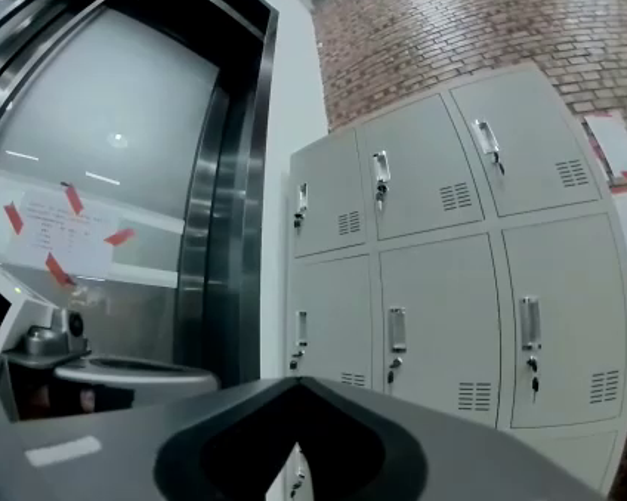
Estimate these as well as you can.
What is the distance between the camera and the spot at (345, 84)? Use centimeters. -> That's 134.0 centimeters.
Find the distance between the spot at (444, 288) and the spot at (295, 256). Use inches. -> Approximately 17.9 inches.
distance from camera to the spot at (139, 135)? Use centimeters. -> Estimated at 62.8 centimeters.
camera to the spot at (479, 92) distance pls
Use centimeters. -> That's 47.0 centimeters.
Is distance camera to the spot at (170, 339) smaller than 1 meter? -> Yes.
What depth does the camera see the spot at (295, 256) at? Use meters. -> Close to 0.732 meters.
